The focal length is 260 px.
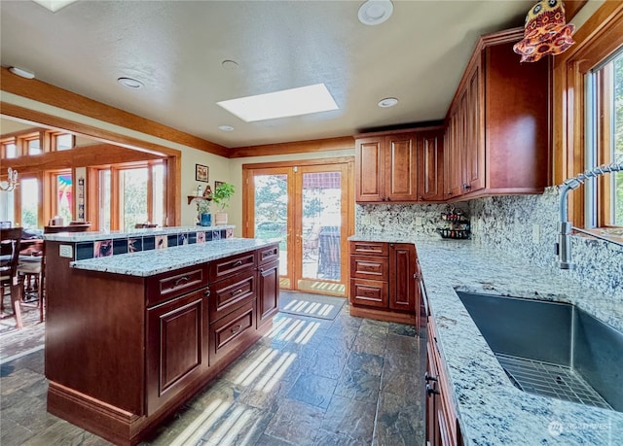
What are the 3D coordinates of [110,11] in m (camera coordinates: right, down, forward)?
(-1.15, -1.21, 1.47)

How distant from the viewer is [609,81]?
1.24 m

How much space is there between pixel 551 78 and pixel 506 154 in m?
0.47

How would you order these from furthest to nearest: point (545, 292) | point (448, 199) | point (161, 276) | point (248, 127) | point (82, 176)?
point (82, 176)
point (248, 127)
point (448, 199)
point (161, 276)
point (545, 292)

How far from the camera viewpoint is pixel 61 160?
5.10m

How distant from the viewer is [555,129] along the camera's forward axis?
4.85 feet

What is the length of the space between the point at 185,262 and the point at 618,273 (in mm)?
2091

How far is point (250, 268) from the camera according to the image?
7.84 feet

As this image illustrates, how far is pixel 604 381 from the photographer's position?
812 millimetres

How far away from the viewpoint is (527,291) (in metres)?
1.14

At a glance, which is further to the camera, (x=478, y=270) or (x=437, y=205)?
(x=437, y=205)

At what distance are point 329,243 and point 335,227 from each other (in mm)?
265

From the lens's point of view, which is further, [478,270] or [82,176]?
[82,176]

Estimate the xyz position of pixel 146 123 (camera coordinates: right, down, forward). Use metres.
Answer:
(-2.02, -1.22, 3.16)

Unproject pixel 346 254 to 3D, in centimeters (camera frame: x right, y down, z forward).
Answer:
(54, 48, 400)

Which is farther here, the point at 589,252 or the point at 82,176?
the point at 82,176

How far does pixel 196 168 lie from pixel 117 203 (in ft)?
7.06

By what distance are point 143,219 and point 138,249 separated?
2.94m

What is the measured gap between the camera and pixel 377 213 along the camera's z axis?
385cm

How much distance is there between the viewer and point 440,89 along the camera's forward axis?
7.88 feet

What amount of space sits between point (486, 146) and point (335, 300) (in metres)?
2.85

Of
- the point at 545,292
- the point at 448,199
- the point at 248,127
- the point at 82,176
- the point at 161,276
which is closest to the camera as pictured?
the point at 545,292

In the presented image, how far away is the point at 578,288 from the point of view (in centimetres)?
117
